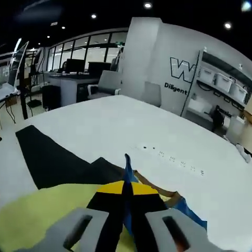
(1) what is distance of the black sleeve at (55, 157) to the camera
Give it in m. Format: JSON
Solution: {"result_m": 0.234}
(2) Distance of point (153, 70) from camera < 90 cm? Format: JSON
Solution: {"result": false}
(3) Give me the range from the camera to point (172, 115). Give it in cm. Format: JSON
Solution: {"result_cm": 78.1}
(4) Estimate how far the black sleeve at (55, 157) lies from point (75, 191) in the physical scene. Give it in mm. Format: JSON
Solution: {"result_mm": 116}
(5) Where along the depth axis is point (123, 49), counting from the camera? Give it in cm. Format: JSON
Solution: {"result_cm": 206.5}
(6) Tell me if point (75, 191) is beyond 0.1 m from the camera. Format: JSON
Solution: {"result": true}
